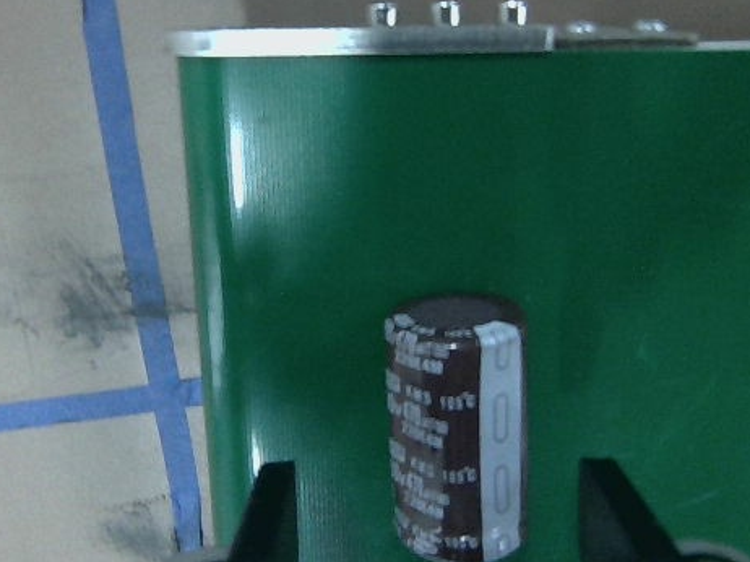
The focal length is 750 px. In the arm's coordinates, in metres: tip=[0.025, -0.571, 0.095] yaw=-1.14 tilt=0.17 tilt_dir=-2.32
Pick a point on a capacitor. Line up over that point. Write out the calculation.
Capacitor: pixel (456, 372)
Spot straight below the gripper: (428, 474)
Error right in the picture: about 0.005 m
Error up in the picture: about 0.025 m
Picture right, in the arm's axes = (cos(yaw), sin(yaw)) = (cos(-1.14), sin(-1.14)) = (0.418, -0.909)
Picture up, in the arm's axes = (-sin(yaw), cos(yaw)) = (0.909, 0.418)
Move = error right * picture right + error up * picture up = 0.005 * (0.418, -0.909) + 0.025 * (0.909, 0.418) = (0.025, 0.006) m
New position = tip + move = (0.025, -0.571) + (0.025, 0.006) = (0.050, -0.565) m
Length of the move = sqrt(0.025^2 + 0.006^2) = 0.026 m
Already lined up (within 0.02 m)? 0.026 >= 0.02, so no
